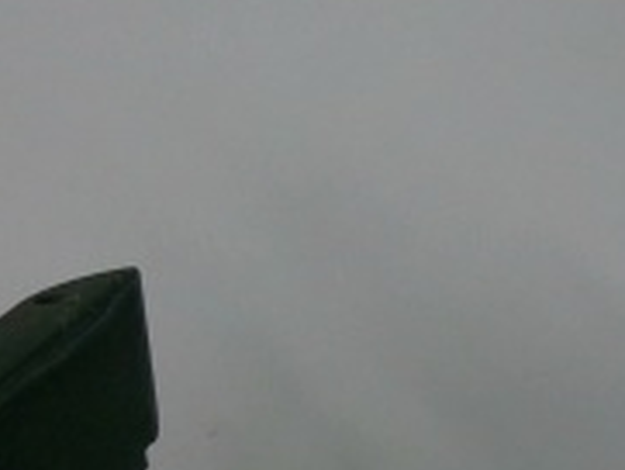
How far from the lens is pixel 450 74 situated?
0.215m

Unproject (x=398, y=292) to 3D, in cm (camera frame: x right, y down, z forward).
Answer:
(2.1, 1.4, 17.7)

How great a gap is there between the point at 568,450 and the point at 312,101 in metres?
0.112

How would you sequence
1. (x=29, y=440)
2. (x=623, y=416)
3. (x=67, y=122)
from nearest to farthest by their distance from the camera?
(x=29, y=440), (x=623, y=416), (x=67, y=122)

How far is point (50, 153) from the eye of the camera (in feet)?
0.649

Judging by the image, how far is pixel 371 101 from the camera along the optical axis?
20.8 cm

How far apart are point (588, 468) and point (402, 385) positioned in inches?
1.75

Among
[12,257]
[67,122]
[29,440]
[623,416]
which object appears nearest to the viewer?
[29,440]

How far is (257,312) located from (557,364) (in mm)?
70

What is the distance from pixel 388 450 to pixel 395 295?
37mm

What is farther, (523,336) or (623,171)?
(623,171)

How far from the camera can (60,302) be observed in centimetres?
8.5

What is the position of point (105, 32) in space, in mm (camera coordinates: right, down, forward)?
(-55, -55, 220)

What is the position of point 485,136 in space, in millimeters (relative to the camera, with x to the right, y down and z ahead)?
(48, -27, 202)

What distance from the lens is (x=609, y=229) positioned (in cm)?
18.7

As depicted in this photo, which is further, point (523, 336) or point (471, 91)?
point (471, 91)

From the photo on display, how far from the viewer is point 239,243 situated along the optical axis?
0.184 metres

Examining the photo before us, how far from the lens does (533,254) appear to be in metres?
0.182

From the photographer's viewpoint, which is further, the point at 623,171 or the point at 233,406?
the point at 623,171

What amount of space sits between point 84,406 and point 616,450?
0.122m

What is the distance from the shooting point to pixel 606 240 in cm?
18.5

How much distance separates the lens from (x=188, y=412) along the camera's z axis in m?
0.163

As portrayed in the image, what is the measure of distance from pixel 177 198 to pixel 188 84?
0.037m
